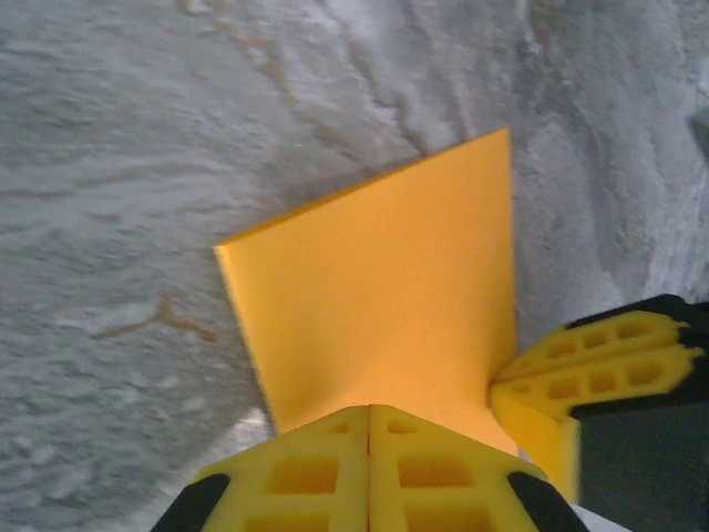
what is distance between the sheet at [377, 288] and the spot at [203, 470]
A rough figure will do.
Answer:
2 inches.
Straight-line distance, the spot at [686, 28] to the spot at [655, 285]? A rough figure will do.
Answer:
6 inches.
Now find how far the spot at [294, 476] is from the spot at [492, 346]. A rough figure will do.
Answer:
4 inches.
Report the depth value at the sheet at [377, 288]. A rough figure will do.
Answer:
4 inches.
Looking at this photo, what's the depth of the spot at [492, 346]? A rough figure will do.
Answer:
6 inches.
